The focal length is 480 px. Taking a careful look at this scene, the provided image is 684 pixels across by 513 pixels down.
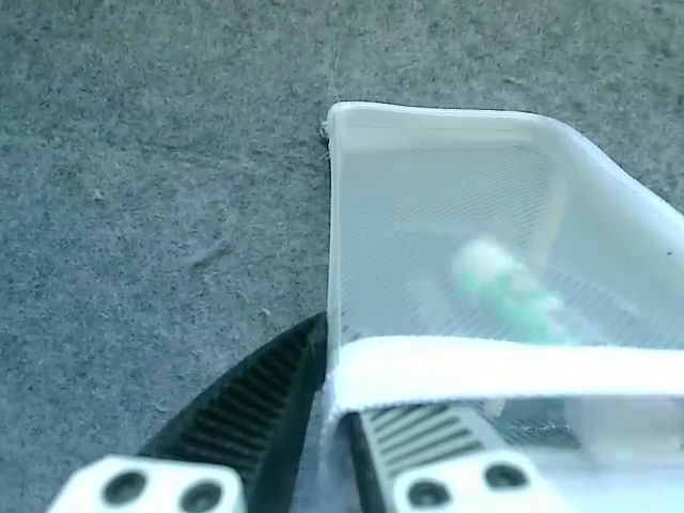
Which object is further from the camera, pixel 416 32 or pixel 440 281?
pixel 416 32

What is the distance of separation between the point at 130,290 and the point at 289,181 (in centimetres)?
11.4

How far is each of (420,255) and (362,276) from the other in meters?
0.031

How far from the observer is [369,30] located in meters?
0.267

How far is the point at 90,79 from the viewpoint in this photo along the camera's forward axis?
278mm

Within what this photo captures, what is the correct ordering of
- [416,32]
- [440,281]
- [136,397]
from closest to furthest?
[440,281] → [416,32] → [136,397]

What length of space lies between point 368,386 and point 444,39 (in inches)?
8.77

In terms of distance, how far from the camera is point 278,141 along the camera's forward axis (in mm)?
274

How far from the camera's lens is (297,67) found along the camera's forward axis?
0.270 meters

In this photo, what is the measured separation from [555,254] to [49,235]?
28.4 cm

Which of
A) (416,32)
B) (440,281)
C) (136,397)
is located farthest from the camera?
(136,397)

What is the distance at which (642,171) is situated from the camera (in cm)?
26.1

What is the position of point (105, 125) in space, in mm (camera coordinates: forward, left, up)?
(280, 136, 75)

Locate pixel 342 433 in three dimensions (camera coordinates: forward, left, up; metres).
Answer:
(0.104, 0.000, -0.038)

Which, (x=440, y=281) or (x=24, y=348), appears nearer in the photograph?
(x=440, y=281)

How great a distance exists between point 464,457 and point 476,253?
0.581ft

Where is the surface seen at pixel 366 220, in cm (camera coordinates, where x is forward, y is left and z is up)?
(24.8, -1.3, 1.8)

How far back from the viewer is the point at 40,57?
0.917ft

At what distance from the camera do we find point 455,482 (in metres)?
0.075

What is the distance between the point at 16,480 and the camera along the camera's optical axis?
29.7 cm

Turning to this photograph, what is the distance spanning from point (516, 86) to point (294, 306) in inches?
6.81

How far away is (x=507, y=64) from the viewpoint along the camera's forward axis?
0.862 feet
